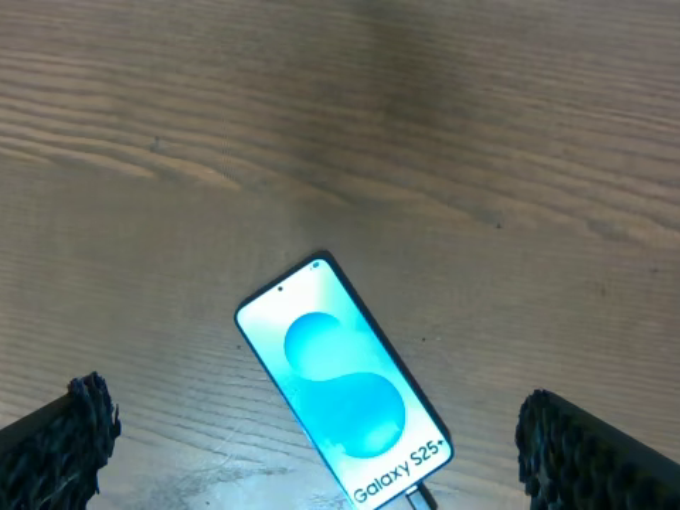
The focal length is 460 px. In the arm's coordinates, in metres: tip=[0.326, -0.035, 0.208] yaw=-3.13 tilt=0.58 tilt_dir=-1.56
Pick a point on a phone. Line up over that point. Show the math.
Phone: pixel (363, 411)
Spot straight below the gripper: (313, 348)
Gap right in the image ≈ 0.033 m
Gap up in the image ≈ -0.040 m
Image right, in the arm's axes = (cos(yaw), sin(yaw)) = (cos(-3.13), sin(-3.13)) = (-1.000, -0.012)
Image up, in the arm's axes = (-sin(yaw), cos(yaw)) = (0.012, -1.000)
Move = gap right * image right + gap up * image up = 0.033 * (-1.000, -0.012) + (-0.040) * (0.012, -1.000) = (-0.033, 0.040) m
Target = tip + move = (0.326, -0.035) + (-0.033, 0.040) = (0.293, 0.005) m
Length of the move = sqrt((-0.033)^2 + 0.040^2) = 0.052 m
Already lined up (within 0.02 m)? 0.052 >= 0.02, so no
